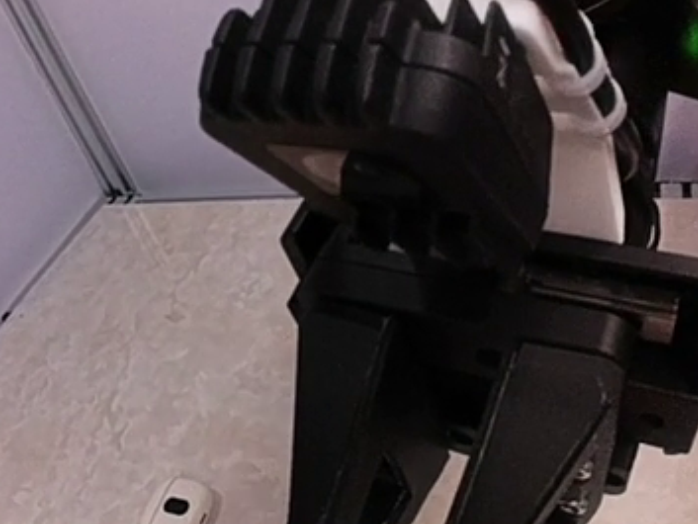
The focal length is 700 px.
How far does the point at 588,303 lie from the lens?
0.130m

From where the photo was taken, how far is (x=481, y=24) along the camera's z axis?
8.1 centimetres

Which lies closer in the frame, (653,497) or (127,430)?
(653,497)

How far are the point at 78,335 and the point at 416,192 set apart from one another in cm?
63.7

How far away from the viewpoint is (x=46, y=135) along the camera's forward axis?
81.5 cm

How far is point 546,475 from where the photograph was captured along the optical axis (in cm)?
11.4

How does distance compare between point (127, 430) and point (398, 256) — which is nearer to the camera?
point (398, 256)

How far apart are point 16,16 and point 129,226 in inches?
11.86

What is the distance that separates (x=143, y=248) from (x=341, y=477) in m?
0.662

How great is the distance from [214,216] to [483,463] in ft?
2.193

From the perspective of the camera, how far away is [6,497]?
0.512m

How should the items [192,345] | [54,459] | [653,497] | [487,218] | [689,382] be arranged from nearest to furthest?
1. [487,218]
2. [689,382]
3. [653,497]
4. [54,459]
5. [192,345]

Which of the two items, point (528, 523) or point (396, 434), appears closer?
point (528, 523)

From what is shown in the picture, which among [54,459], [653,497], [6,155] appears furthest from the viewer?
[6,155]

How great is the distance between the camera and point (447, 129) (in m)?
0.073

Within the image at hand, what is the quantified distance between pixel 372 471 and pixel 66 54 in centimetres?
81.3

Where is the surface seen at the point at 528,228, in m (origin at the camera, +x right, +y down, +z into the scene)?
(0.027, -0.005, 0.102)

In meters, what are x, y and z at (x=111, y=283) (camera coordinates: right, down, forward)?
(-0.252, 0.023, 0.713)

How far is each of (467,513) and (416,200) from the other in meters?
0.056

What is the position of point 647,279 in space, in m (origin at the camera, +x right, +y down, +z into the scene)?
(0.058, 0.003, 0.127)

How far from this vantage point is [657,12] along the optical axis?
185 mm

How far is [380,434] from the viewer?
14.0cm

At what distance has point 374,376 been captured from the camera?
13.6cm
